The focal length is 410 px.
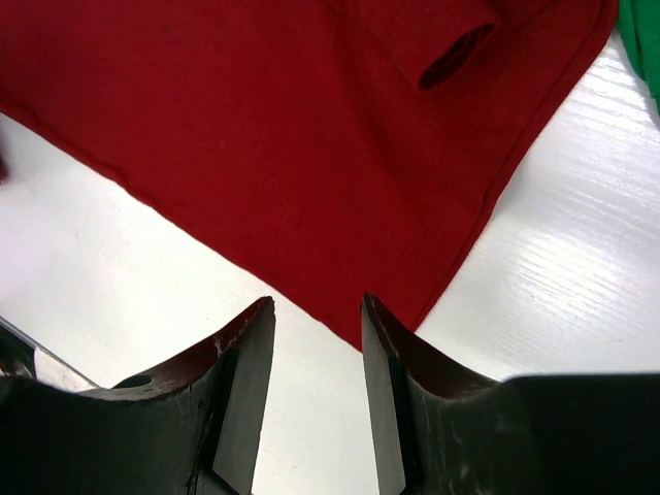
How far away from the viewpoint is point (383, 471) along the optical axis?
93 mm

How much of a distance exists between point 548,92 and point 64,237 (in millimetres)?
393

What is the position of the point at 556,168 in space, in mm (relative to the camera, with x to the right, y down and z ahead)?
(102, -37, 184)

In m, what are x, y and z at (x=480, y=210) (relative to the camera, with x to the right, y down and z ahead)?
(0.074, -0.020, 0.202)

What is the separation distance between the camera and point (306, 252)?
258mm

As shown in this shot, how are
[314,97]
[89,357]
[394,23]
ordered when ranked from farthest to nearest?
[89,357] > [314,97] > [394,23]

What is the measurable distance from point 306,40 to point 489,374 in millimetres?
210

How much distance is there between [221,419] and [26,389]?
4.7 cm

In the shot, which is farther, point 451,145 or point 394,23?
point 451,145

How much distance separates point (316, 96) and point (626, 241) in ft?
0.539

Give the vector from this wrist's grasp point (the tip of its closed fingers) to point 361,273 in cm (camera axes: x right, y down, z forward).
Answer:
(2.3, -0.5, 9.7)

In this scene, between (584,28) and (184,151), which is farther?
(184,151)

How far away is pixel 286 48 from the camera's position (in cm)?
21.0

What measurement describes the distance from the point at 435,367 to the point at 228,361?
0.043 meters

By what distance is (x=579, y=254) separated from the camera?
0.193m

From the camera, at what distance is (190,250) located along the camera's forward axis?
0.997 ft

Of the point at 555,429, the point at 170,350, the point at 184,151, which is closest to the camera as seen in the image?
the point at 555,429

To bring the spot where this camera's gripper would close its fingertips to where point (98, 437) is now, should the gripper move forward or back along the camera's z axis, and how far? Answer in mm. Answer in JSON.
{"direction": "back", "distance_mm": 106}

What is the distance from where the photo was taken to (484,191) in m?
0.198

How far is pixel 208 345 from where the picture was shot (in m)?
0.096

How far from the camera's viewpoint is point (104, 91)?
0.275 metres

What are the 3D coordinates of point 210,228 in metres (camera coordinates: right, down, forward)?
(-0.085, -0.015, 0.285)

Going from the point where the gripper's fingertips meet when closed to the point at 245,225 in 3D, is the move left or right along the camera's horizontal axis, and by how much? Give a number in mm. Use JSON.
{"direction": "left", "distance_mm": 52}

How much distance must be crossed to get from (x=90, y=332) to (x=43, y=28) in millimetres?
278

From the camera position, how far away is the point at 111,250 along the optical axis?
344mm

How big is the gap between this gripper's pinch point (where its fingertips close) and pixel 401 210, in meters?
0.092
